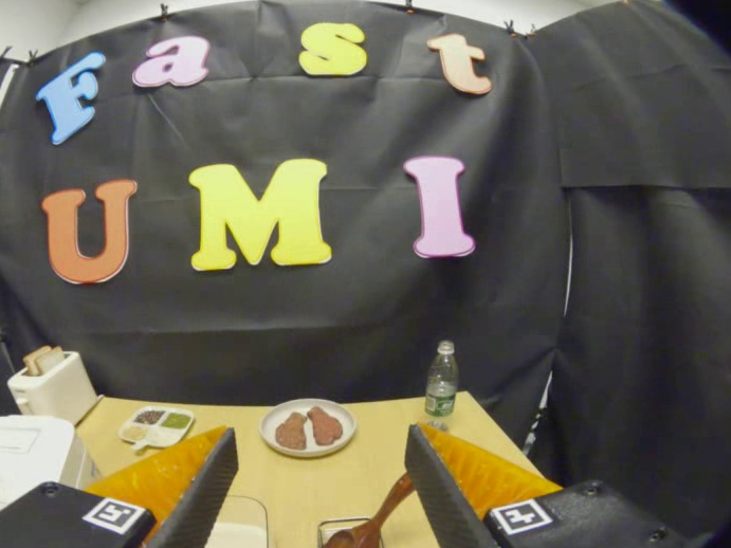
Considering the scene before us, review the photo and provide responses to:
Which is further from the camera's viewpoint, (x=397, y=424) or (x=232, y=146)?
(x=232, y=146)

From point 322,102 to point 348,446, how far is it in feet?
3.153

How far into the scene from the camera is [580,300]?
892mm

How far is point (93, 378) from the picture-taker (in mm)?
694

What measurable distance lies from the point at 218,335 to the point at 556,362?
1035 millimetres

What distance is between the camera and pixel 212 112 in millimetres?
766

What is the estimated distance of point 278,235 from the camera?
32.71 inches

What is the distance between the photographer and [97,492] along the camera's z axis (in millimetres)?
56

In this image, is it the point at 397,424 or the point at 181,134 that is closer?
the point at 397,424

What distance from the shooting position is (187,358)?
776 millimetres

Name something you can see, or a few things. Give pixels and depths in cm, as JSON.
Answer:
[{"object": "wooden spoon", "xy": [371, 531], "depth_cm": 27.6}]

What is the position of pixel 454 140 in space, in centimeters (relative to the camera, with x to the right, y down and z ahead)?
(26.9, -44.3, 90.5)

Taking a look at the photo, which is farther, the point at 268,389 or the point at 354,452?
the point at 268,389

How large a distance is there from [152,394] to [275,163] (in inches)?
31.04

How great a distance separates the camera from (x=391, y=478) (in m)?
0.484

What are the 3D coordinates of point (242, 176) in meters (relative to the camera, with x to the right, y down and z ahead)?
(-0.306, -0.292, 0.805)

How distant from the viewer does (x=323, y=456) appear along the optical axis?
0.550 m

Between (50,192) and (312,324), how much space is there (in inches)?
34.86
